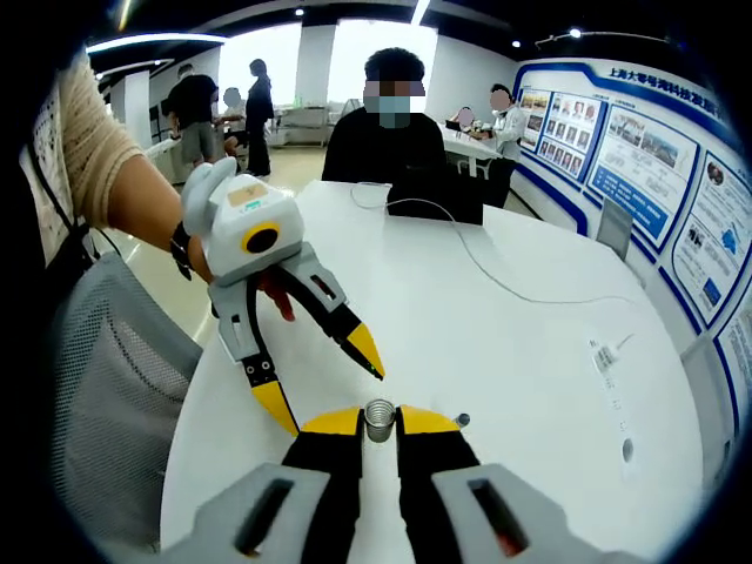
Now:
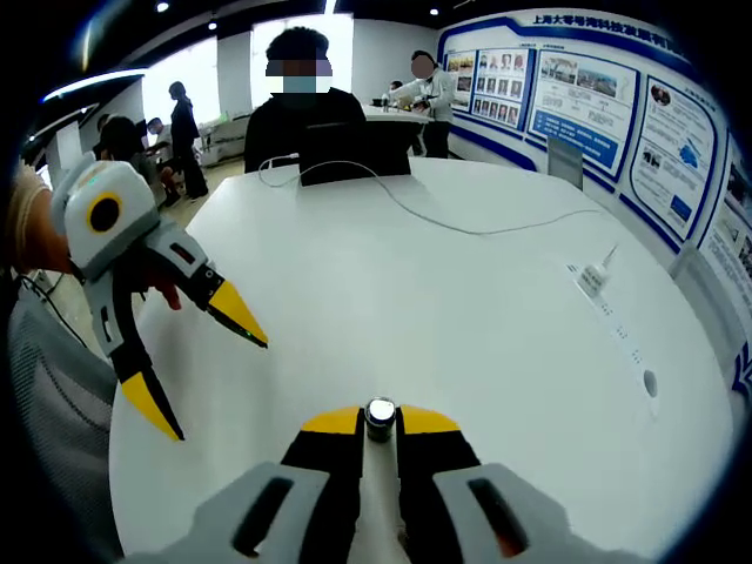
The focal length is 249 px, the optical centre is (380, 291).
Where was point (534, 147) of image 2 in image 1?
[589, 202]
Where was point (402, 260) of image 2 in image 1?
[469, 312]
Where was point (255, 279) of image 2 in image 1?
[351, 299]
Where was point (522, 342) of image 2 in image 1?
[539, 395]
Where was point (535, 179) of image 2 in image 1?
[586, 249]
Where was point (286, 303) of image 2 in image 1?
[378, 328]
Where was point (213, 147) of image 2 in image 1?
[281, 130]
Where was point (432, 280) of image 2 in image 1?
[488, 334]
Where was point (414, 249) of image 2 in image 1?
[478, 304]
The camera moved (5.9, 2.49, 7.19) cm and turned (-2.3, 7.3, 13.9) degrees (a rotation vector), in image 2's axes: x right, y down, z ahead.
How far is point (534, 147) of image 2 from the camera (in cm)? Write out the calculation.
Same point in image 1: (589, 202)
Lens distortion: too large to triangulate
Depth by eye ≈ 186.8 cm
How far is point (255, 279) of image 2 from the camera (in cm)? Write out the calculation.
Same point in image 1: (351, 299)
Lens distortion: too large to triangulate
Depth by eye ≈ 24.4 cm
